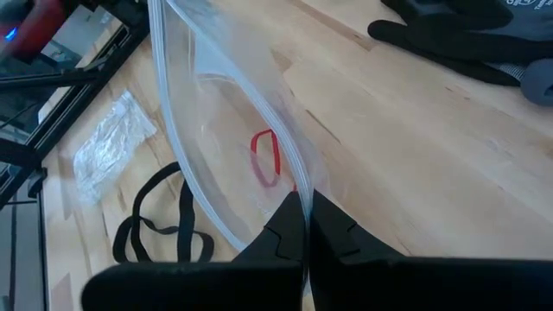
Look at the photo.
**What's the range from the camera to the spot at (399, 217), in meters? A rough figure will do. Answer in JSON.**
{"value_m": 0.21}

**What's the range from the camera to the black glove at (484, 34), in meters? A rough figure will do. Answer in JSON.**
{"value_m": 0.21}

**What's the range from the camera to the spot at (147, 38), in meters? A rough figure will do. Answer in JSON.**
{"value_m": 0.52}

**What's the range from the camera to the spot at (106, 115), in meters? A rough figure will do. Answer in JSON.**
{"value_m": 0.50}

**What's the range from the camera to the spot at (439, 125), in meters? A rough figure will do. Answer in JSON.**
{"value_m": 0.22}

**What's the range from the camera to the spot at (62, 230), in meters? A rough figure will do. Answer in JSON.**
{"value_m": 0.45}

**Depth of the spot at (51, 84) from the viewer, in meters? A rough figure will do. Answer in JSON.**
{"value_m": 0.50}

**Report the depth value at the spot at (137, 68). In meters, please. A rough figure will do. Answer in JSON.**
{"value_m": 0.50}

